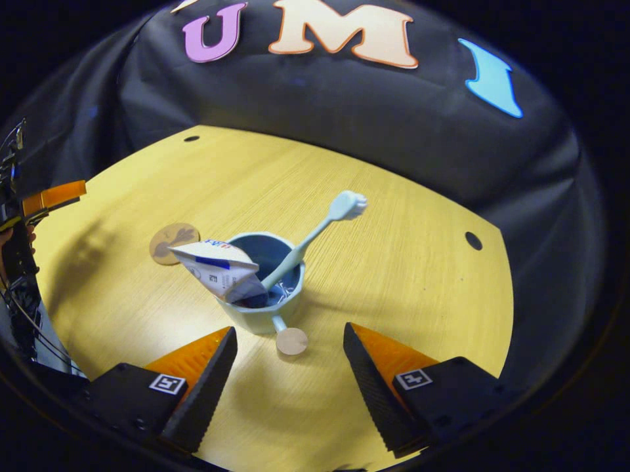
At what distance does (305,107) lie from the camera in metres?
0.461

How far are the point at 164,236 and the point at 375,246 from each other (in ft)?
1.056

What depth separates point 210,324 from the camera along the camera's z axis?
0.190 meters

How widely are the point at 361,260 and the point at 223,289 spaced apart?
221 mm

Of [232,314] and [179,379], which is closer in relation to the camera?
[179,379]

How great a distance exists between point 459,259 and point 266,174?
0.418 m

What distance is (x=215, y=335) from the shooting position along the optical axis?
11.8cm

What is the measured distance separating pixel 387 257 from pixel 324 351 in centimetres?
17.4

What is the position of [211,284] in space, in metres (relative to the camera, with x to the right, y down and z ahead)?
(-0.051, 0.028, 0.095)

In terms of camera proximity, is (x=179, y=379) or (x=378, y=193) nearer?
(x=179, y=379)

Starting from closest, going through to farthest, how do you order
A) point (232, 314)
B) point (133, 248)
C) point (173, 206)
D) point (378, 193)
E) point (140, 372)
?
point (140, 372) → point (232, 314) → point (133, 248) → point (173, 206) → point (378, 193)

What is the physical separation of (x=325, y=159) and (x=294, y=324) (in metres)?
0.434

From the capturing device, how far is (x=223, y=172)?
0.401 m

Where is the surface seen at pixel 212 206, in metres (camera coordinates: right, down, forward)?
(-0.171, -0.059, 0.323)

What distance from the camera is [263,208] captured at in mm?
335

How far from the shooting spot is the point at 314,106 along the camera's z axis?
452 millimetres

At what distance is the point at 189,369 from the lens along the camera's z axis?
72 mm

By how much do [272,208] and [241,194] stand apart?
0.073 m

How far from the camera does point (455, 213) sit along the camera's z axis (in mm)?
423

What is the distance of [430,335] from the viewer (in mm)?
214

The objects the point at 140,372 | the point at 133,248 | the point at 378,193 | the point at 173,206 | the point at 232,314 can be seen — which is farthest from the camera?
the point at 378,193

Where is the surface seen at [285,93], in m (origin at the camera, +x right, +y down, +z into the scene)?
(-0.061, -0.429, 0.435)

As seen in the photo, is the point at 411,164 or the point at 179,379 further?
the point at 411,164
